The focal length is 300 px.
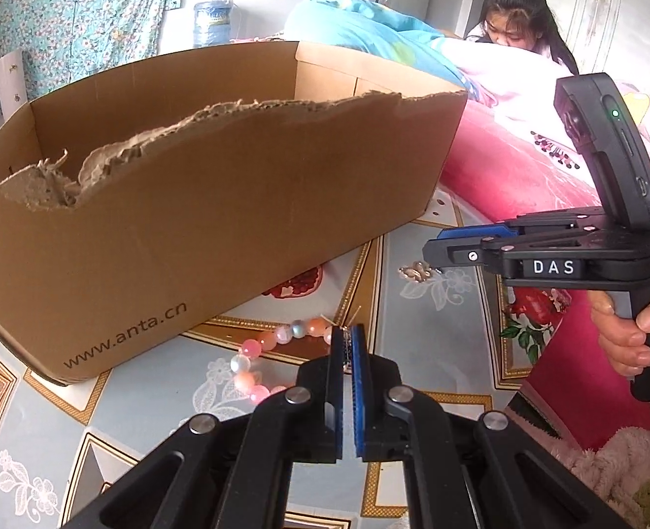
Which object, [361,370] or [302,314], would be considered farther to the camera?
[302,314]

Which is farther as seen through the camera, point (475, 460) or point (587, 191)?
point (587, 191)

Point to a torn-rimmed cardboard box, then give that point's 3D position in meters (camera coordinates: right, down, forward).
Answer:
[194, 207], at (-0.050, -0.021, 0.107)

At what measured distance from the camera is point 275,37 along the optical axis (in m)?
0.669

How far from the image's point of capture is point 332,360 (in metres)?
0.097

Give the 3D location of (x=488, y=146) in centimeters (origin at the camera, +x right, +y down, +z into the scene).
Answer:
(20.1, -14.8, 31.7)

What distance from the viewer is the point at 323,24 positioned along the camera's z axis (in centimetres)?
40.4

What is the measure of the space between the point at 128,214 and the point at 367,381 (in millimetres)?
96

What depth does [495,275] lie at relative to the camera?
20.8 centimetres

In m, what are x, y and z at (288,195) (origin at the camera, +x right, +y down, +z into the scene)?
(-0.017, -0.031, 0.135)

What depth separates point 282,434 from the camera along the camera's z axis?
2.54 inches

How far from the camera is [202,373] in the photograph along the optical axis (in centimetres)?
13.7

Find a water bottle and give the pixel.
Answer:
(214, 22)

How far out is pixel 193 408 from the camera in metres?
0.124

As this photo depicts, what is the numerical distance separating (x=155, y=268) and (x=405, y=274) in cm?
15.3

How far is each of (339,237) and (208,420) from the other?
0.138m

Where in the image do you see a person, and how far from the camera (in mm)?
(515,30), 469 mm

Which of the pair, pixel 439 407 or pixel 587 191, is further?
pixel 587 191

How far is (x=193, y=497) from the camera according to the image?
0.045 m

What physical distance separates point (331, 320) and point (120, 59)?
2.163m
